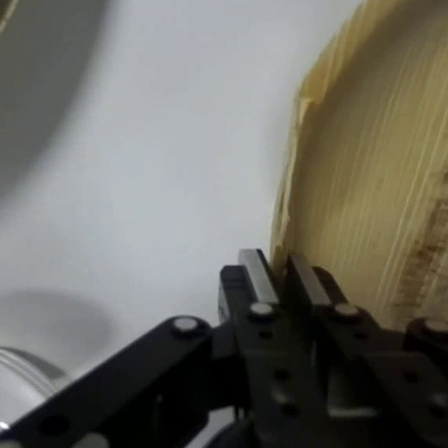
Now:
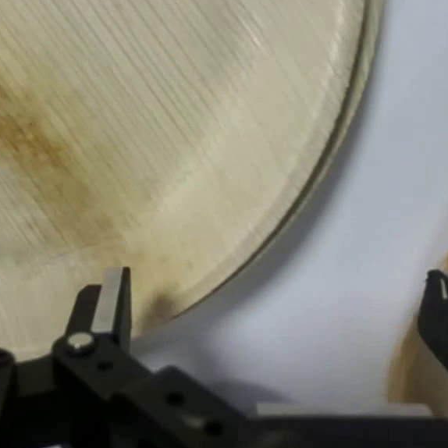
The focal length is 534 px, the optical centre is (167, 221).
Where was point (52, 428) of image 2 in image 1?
on the gripper
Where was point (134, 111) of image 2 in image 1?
out of view
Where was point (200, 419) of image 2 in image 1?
on the gripper
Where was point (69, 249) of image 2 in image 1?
out of view
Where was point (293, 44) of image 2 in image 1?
out of view
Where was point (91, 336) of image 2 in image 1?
on the gripper
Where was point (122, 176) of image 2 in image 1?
out of view
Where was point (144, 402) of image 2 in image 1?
on the gripper
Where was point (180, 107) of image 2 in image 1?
out of view
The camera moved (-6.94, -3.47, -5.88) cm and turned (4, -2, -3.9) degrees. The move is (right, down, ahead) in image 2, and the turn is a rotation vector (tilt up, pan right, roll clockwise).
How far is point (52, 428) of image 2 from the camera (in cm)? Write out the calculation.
Match in image 1: it moves with the camera, so can't triangulate
Depth by eye ~ 11.3 cm
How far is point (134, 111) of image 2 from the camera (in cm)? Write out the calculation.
Match in image 1: out of view, so can't triangulate
Depth by eye ~ 18.5 cm
